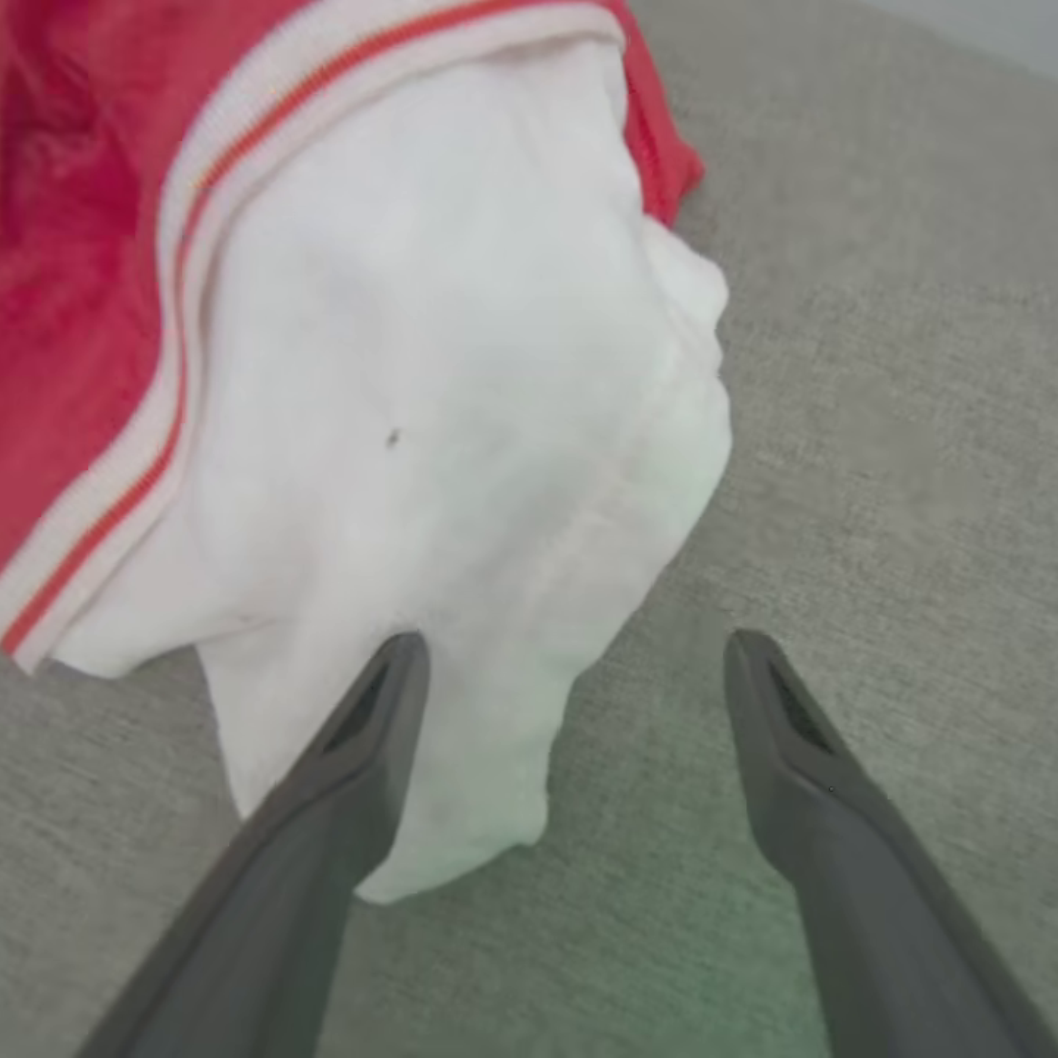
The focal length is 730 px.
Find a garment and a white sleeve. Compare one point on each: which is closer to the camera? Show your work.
Garment: at (12, 181), depth ≈ 13.2 cm
White sleeve: at (463, 428), depth ≈ 9.8 cm
Compare the depths: 9.8 < 13.2
Closer: white sleeve
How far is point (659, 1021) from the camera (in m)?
0.127
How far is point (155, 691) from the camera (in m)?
0.137
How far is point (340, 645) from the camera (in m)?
0.106
